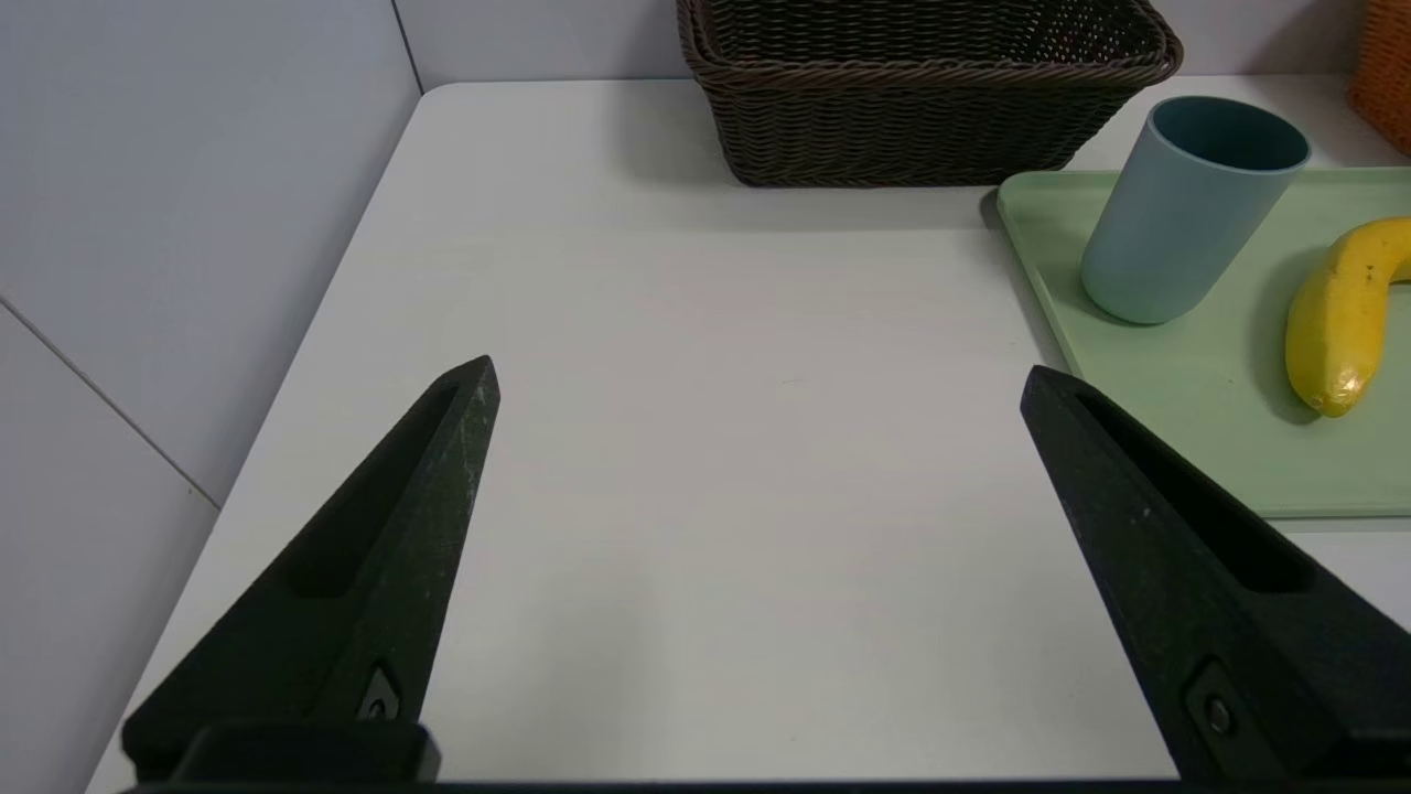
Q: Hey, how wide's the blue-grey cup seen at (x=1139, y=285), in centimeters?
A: Around 7cm across.
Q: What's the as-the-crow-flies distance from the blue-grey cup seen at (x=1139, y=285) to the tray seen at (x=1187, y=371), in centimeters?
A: Somewhere around 5cm.
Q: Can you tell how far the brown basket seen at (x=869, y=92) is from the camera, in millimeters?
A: Around 411mm.
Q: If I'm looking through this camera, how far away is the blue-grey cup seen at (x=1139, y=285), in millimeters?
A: The blue-grey cup seen at (x=1139, y=285) sits about 382mm away.
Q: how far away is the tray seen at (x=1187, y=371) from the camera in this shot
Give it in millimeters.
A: Looks like 380mm.
